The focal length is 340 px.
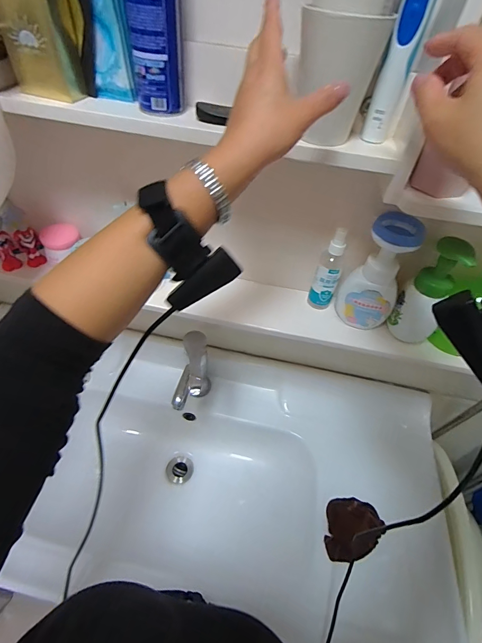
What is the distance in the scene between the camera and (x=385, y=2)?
0.890ft

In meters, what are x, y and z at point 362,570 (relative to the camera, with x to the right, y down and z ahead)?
(0.206, 0.424, 0.580)

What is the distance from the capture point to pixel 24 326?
246 millimetres

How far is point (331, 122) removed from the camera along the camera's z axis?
34.1cm

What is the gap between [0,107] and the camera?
38.2 cm

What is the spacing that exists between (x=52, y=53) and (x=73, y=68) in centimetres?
2.4

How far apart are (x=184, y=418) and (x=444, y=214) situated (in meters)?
0.637

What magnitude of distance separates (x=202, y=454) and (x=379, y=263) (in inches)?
23.05

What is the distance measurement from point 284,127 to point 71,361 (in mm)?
245

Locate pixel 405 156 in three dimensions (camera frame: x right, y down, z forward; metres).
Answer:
(0.164, -0.164, 0.339)

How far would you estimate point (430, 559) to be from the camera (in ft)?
1.828

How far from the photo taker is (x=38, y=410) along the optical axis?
250 mm

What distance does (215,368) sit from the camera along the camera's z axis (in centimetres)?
79.2

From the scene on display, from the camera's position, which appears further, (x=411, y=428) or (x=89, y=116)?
(x=411, y=428)

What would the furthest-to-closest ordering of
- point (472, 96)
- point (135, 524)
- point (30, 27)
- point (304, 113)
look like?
point (135, 524) > point (30, 27) > point (304, 113) > point (472, 96)

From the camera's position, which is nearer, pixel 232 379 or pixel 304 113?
pixel 304 113

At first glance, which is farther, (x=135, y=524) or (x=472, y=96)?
(x=135, y=524)

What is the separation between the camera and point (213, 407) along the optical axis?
77.6 cm

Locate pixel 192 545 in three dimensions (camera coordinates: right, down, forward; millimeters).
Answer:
(-100, 462, 701)

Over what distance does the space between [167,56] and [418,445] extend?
750 millimetres

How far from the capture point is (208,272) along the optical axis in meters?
0.298

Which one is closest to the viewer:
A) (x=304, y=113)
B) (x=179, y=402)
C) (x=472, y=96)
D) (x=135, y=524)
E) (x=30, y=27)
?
(x=472, y=96)

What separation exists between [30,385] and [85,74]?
0.352 metres
